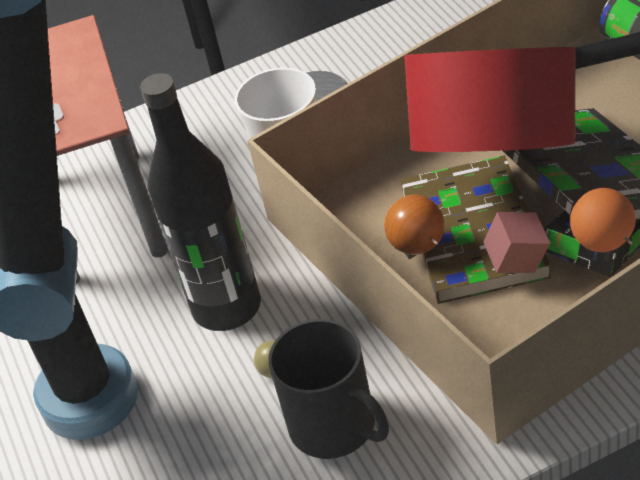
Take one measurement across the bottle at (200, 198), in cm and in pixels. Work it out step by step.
True span ~ 7.4 cm
Edge pixels: (157, 213), (230, 189)
Span in the image = sqrt((230 - 157)**2 + (213 - 189)**2) = 77 px
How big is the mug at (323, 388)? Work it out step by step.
True span ~ 13.2 cm
Edge pixels: (300, 322), (347, 454)
Span in the image = sqrt((347 - 300)**2 + (454 - 322)**2) = 140 px
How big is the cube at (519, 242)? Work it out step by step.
True span ~ 6.9 cm
Edge pixels: (484, 242), (549, 242)
Span in the image = 549 - 484 = 65 px
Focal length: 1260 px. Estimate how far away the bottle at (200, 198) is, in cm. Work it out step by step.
Depth = focal length * true span / span in the image = 1260 * 7.4 / 77 = 121.1 cm
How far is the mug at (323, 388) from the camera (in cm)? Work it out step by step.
Depth = focal length * true span / span in the image = 1260 * 13.2 / 140 = 118.8 cm
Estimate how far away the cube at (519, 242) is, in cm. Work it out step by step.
Depth = focal length * true span / span in the image = 1260 * 6.9 / 65 = 133.8 cm
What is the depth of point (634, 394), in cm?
118.0
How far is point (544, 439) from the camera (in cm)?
116.1
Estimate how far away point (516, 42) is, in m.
1.493
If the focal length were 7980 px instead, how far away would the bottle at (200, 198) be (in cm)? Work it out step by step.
Depth = focal length * true span / span in the image = 7980 * 7.4 / 77 = 766.9 cm
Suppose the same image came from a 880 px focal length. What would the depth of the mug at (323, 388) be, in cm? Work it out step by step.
Depth = focal length * true span / span in the image = 880 * 13.2 / 140 = 83.0 cm
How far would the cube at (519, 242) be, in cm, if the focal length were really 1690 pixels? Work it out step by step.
Depth = focal length * true span / span in the image = 1690 * 6.9 / 65 = 179.4 cm
